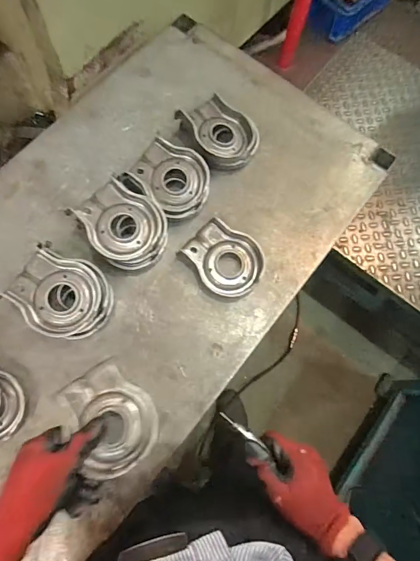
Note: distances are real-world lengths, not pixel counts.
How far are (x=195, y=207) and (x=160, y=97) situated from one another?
0.731 feet

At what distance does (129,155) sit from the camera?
23.83 inches

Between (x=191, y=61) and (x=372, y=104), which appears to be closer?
(x=191, y=61)

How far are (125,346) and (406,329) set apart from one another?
1.051 metres

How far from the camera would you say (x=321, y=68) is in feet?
4.032

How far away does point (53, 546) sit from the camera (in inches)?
18.02

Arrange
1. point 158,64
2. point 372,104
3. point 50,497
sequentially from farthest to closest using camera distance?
point 372,104
point 158,64
point 50,497

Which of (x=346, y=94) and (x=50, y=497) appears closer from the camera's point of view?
(x=50, y=497)

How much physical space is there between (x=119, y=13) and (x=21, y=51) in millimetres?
453

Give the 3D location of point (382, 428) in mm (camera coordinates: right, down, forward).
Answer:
(532, 456, 1117)

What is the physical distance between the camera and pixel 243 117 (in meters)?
0.604

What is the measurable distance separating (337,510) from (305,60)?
130.8cm

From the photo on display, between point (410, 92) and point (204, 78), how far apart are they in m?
0.919

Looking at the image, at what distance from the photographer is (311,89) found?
1.172 meters

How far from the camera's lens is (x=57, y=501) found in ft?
1.164

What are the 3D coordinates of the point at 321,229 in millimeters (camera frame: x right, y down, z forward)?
(181, -83, 591)

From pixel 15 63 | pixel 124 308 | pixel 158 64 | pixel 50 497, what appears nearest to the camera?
pixel 50 497

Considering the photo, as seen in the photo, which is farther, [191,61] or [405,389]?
[405,389]

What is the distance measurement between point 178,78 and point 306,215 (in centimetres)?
33.7

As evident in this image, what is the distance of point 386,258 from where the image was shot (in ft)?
3.471

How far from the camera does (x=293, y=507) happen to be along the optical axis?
40.1cm

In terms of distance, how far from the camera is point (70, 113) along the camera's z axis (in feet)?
2.096

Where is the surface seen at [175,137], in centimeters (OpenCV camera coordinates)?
(-5.9, -24.7, 62.7)
